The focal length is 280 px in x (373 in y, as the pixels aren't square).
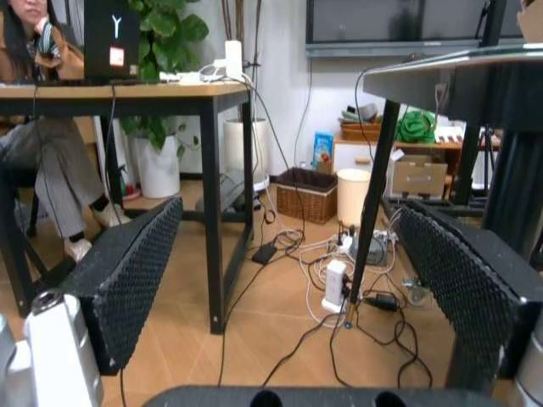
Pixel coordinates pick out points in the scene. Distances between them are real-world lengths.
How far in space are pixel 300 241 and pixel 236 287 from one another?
1.775 feet

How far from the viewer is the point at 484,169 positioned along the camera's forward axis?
2004 mm

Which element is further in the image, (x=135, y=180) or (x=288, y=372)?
(x=135, y=180)

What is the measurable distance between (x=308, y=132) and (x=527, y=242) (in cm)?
235.1

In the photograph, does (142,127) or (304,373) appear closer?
(304,373)

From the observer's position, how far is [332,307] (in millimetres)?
1208

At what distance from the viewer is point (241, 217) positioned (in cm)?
175.2

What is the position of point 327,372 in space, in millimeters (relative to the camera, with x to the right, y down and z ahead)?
(203, 446, 964)

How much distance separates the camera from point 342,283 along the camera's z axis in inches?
46.78

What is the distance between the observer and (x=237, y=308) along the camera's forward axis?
48.91 inches

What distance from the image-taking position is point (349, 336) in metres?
1.10

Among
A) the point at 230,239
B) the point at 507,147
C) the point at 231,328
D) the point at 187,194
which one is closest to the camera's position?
the point at 507,147

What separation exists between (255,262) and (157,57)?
140.8cm

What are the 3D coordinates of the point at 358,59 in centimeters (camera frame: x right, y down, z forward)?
(75.9, -93.5, 235.8)

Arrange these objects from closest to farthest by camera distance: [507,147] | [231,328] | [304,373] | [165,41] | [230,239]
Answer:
1. [507,147]
2. [304,373]
3. [231,328]
4. [230,239]
5. [165,41]

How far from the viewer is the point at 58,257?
1.67 m

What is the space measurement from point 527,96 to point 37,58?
1712 mm

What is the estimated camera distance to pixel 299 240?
5.748ft

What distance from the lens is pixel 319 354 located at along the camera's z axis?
1.03 meters

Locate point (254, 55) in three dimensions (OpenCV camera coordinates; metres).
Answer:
(-0.145, -0.990, 2.429)

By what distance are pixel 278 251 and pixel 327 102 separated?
4.342ft

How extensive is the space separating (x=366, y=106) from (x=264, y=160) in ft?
2.93
